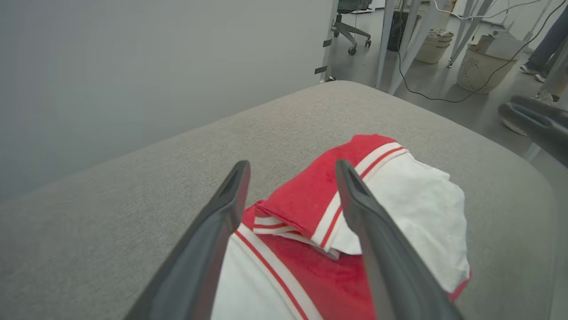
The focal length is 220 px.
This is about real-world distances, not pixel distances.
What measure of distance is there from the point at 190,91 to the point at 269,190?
40.6 centimetres

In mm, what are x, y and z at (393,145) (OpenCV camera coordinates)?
(113, -8, 222)

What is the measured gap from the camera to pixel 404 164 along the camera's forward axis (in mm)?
207

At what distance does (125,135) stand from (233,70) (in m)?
0.309

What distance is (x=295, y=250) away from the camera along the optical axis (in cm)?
19.2

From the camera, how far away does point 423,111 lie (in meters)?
0.462

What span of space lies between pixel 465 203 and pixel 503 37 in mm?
1637

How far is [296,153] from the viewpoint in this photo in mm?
315

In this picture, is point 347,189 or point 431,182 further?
point 431,182

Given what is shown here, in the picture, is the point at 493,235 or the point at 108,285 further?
the point at 493,235

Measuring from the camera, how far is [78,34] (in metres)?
0.356

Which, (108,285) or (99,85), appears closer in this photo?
(108,285)

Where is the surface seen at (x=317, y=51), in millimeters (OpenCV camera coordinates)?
(120, -354, 753)

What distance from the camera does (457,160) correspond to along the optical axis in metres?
0.336

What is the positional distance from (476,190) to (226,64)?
574 millimetres

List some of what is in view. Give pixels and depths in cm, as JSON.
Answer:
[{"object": "crumpled garment", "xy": [412, 209], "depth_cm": 18.7}, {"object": "grey cushion", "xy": [111, 213], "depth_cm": 22.7}]

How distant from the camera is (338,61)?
5.976ft

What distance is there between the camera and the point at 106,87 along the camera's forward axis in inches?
16.72
